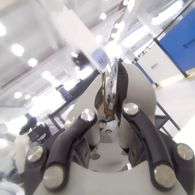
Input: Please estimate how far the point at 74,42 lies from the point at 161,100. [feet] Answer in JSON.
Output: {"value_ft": 8.5}
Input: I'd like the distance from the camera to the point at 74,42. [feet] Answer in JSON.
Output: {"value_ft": 11.8}
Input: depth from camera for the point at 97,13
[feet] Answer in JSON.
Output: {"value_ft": 15.9}
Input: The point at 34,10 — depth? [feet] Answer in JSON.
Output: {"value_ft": 11.7}
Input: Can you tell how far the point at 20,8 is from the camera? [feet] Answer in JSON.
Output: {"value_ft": 10.8}
